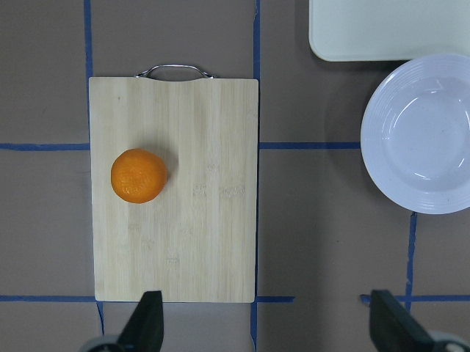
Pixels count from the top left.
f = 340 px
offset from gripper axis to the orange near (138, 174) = left 0.139 m, up 0.030 m
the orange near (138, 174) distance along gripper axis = 0.275 m
